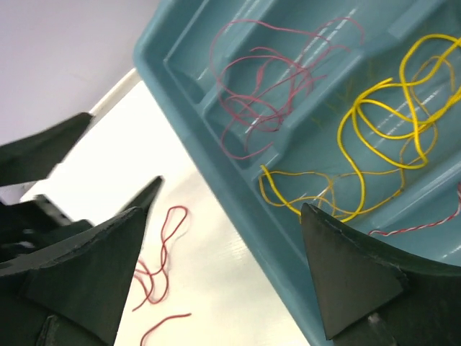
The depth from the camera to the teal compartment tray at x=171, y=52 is 42.2 centimeters.
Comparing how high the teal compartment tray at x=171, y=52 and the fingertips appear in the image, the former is higher.
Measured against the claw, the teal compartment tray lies left.
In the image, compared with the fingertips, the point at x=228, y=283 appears lower.
